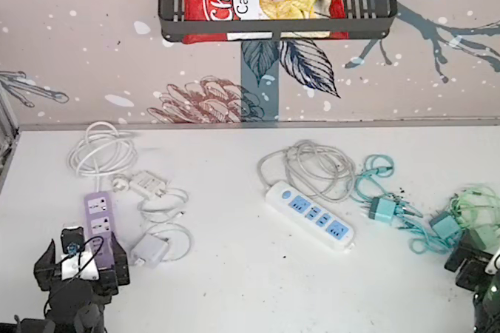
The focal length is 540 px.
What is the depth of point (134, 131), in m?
1.24
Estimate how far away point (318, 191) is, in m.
1.12
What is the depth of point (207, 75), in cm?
120.7
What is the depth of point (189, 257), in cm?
102.1
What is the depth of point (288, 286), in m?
0.99
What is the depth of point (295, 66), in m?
1.19
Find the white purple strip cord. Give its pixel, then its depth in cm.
(109, 152), 119.1 cm
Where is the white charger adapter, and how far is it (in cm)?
(149, 180), 111.1 cm
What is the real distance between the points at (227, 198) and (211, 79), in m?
0.29
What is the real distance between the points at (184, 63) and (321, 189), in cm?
40.4
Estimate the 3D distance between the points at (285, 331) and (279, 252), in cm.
16.4
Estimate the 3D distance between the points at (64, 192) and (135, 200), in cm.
15.6
